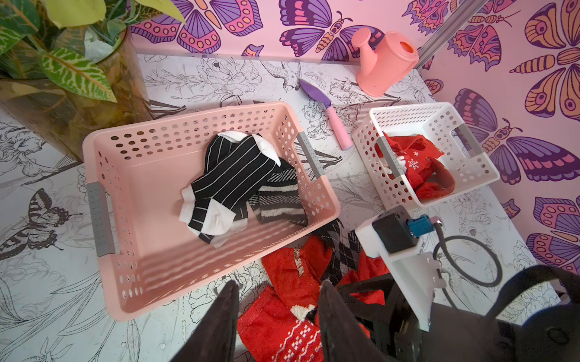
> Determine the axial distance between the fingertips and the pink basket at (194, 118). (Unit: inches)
Around 9.8 in to go.
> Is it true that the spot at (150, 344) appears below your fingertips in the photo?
Yes.
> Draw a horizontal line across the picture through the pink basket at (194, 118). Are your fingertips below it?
Yes.
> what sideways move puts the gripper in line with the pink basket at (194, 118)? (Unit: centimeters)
12.9 cm left or so.
